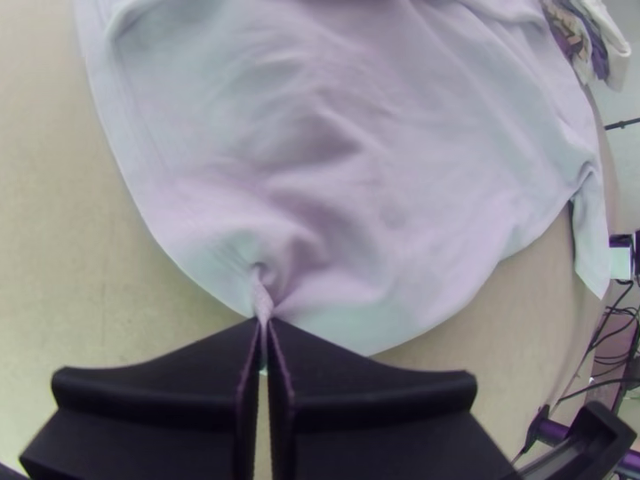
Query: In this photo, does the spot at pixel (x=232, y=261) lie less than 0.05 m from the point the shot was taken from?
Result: no
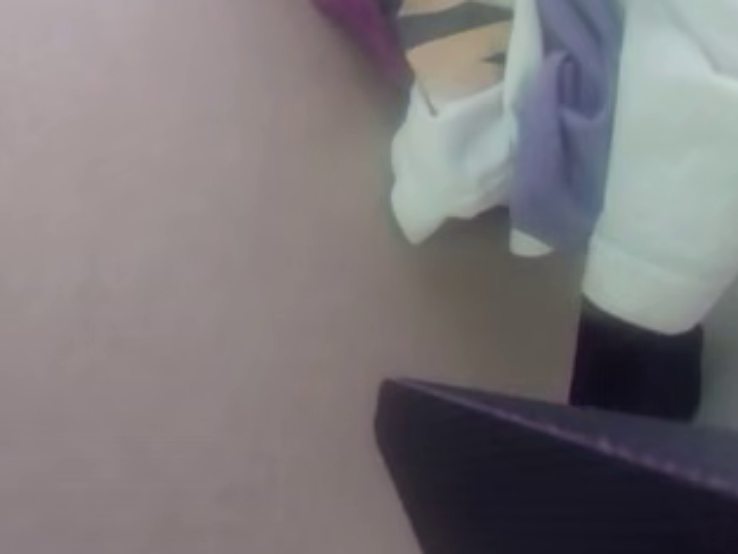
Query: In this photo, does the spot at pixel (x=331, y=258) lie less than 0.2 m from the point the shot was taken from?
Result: no
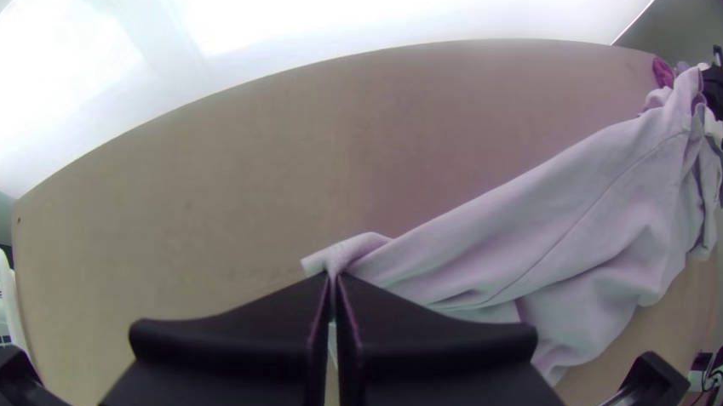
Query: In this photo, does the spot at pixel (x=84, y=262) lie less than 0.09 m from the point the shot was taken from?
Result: no
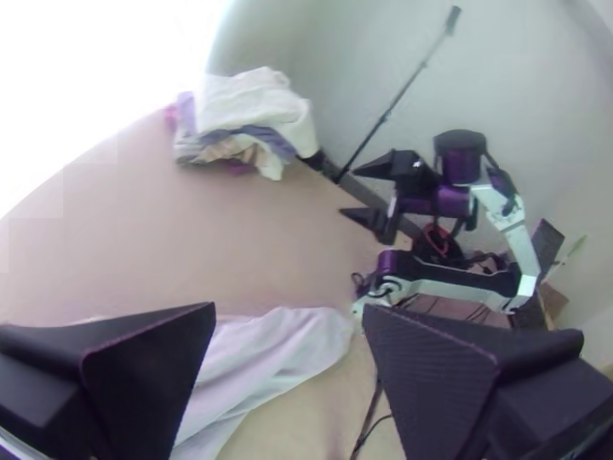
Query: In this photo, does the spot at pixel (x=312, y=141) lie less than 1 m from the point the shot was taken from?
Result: yes
